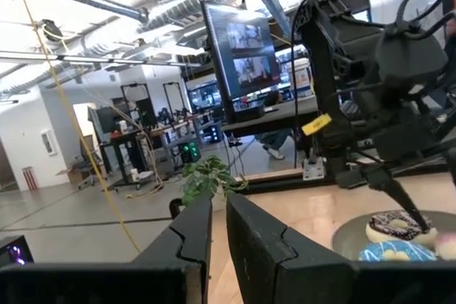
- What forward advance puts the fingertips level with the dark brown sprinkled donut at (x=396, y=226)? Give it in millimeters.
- 233 mm
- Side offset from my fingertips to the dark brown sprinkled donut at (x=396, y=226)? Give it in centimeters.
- right: 27.9 cm
